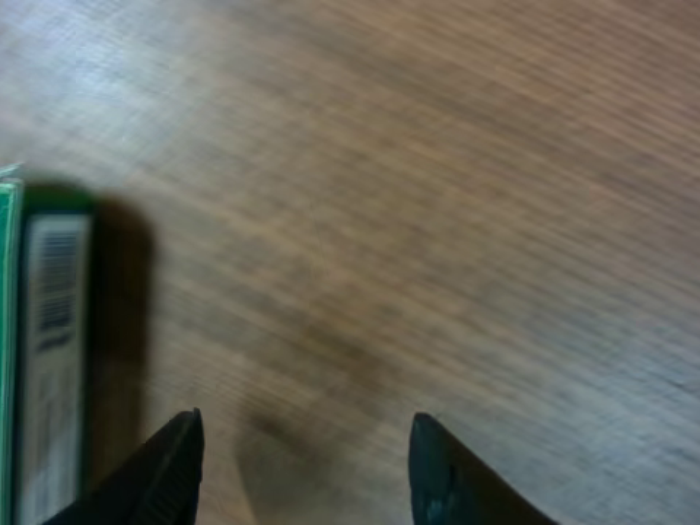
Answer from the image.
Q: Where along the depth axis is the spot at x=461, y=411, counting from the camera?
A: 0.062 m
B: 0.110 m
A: B: 0.110 m
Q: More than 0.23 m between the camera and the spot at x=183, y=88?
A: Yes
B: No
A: B: No
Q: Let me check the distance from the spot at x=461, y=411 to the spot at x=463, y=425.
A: 0.003 m.
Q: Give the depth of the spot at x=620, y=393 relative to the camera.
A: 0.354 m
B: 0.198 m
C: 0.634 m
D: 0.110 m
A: D: 0.110 m
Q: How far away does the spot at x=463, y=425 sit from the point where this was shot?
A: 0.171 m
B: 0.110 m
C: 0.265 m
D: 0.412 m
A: B: 0.110 m
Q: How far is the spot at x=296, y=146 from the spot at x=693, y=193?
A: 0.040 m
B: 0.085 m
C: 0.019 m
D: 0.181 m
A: B: 0.085 m
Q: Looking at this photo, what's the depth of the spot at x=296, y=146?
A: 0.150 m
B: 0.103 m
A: B: 0.103 m
